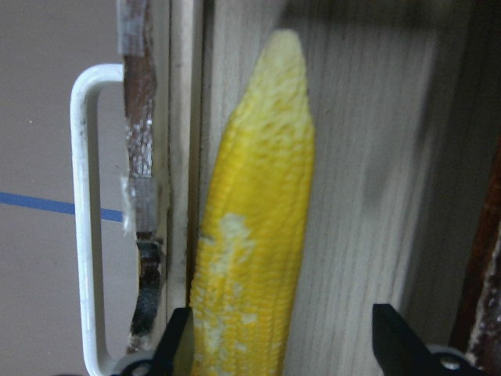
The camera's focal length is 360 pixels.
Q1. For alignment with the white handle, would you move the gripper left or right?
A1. left

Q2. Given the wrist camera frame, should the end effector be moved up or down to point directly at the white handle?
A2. down

